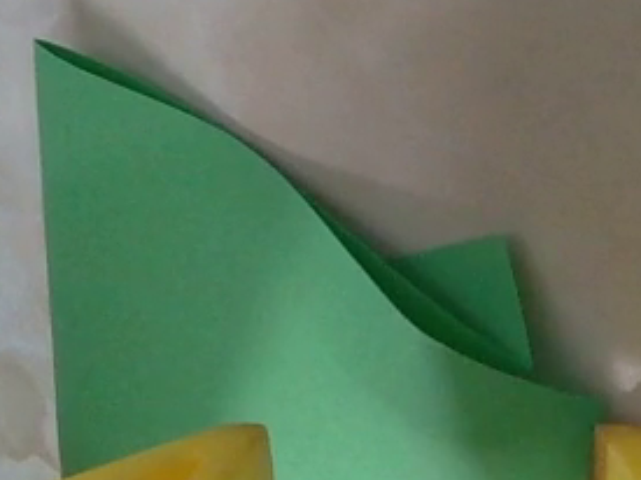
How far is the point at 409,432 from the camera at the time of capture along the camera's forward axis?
0.110 metres

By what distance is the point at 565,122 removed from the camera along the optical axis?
0.273ft

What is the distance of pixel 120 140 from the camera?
13.5 centimetres

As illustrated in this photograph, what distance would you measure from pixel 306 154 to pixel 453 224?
0.022 meters

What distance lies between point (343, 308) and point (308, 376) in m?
0.013

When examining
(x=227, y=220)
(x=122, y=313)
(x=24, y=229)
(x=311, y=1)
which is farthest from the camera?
(x=24, y=229)

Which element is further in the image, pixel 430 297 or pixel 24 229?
pixel 24 229

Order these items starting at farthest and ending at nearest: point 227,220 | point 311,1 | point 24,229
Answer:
point 24,229 > point 227,220 > point 311,1

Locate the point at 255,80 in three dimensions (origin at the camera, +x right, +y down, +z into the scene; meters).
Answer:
(-0.008, -0.020, 0.113)

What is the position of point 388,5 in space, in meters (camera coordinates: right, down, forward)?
(0.007, -0.024, 0.093)

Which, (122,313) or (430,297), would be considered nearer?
(430,297)

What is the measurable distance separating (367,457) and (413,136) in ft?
0.140

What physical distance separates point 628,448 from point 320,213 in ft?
0.150

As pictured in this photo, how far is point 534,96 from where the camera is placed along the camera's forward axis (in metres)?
0.085

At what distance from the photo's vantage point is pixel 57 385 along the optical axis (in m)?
0.175

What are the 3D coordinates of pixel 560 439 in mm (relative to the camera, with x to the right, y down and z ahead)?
(25, 21, 96)

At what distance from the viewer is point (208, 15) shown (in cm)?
11.5

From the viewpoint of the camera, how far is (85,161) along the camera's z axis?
0.466 feet

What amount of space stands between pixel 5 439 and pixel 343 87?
148 mm

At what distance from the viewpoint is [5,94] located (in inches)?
6.33

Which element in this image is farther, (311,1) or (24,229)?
(24,229)

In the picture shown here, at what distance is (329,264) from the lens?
0.367ft

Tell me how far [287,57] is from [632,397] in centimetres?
5.4
